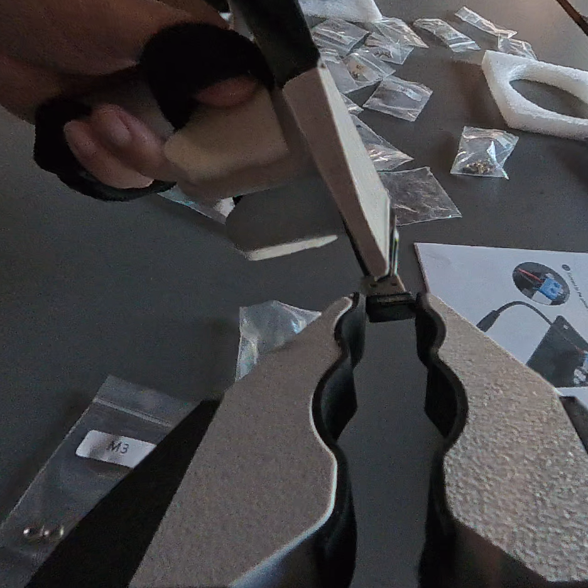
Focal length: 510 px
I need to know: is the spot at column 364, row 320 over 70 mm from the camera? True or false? true
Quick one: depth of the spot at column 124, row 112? 204 mm
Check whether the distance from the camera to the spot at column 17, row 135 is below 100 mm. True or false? false
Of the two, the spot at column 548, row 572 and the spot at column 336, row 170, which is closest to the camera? the spot at column 548, row 572
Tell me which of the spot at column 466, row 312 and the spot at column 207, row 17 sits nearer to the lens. the spot at column 207, row 17
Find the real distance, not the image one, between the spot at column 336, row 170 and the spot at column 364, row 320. 47 mm
